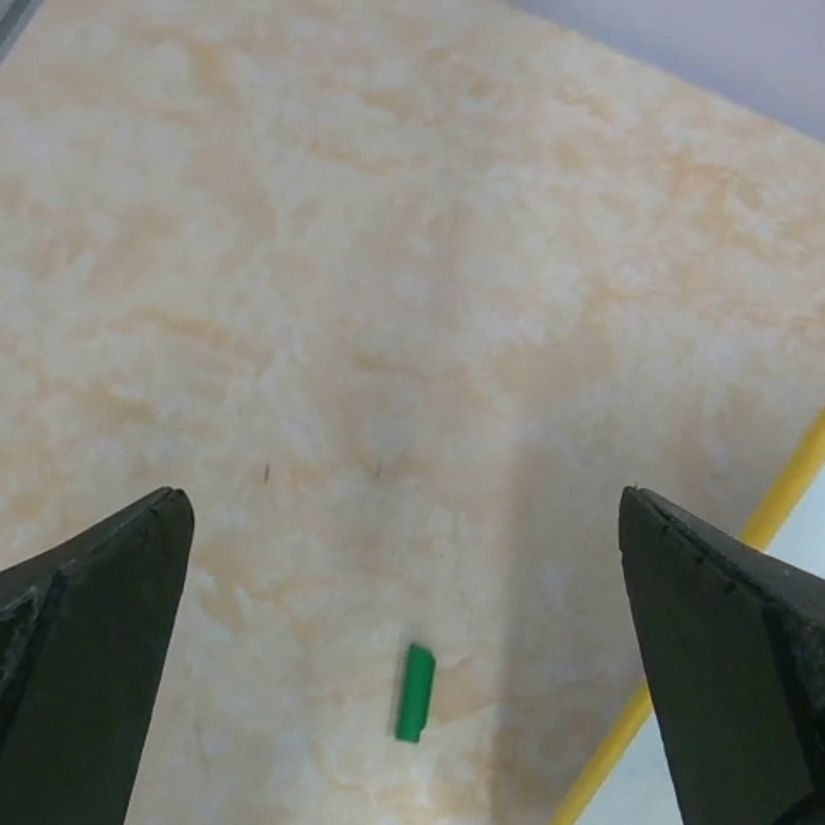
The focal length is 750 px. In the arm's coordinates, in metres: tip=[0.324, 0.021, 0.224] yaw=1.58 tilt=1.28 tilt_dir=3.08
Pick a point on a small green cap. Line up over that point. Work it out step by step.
Small green cap: pixel (415, 691)
Where the gripper would land: (290, 630)
Offset right in the picture ≈ 0.059 m
Offset up in the picture ≈ -0.026 m
Picture right, in the arm's axes = (cos(yaw), sin(yaw)) = (cos(1.58), sin(1.58)) = (-0.009, 1.000)
Picture up, in the arm's axes = (-sin(yaw), cos(yaw)) = (-1.000, -0.009)
Move = offset right × picture right + offset up × picture up = 0.059 × (-0.009, 1.000) + (-0.026) × (-1.000, -0.009) = (0.025, 0.059) m
Target = tip + move = (0.324, 0.021) + (0.025, 0.059) = (0.349, 0.080) m
Distance to move = √(0.025² + 0.059²) = 0.064 m
Lined up before the move (within 0.02 m)? 0.064 ≥ 0.02, so no
